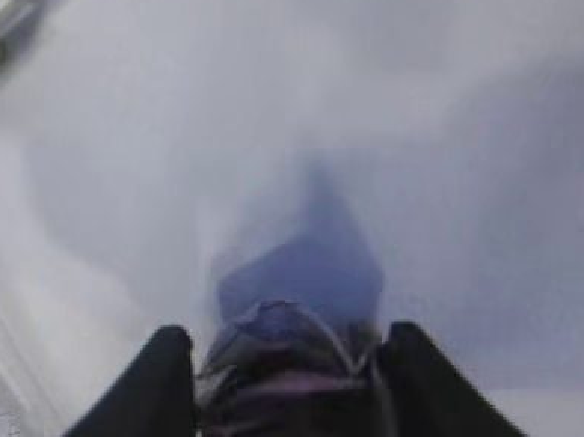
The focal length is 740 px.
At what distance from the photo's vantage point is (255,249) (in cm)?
12.3

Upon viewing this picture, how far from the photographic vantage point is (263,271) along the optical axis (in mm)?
125

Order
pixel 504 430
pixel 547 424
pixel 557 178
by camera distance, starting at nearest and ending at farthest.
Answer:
pixel 504 430, pixel 557 178, pixel 547 424

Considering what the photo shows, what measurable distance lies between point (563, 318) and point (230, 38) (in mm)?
70

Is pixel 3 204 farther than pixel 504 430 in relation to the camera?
Yes

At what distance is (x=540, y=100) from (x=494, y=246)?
0.081 feet

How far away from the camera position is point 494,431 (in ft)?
0.28

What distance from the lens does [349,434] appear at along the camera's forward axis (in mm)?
105

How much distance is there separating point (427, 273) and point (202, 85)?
47 mm

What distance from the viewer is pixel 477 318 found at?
0.409ft

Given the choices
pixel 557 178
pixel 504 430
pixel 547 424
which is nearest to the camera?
pixel 504 430

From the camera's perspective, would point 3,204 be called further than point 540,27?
Yes

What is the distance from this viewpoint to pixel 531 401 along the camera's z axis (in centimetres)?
13.1

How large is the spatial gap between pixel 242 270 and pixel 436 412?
4.6 centimetres

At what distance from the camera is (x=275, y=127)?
0.11m

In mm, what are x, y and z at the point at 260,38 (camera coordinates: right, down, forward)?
(-5, -26, 106)

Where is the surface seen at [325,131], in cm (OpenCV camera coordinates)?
(0.5, -1.3, 11.2)

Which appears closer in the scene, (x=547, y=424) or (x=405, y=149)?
(x=405, y=149)

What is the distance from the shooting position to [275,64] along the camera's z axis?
107 millimetres

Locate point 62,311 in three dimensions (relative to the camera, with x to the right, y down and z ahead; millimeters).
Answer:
(-41, 17, 133)

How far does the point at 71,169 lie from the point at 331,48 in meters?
0.05

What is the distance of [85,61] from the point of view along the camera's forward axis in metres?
0.11
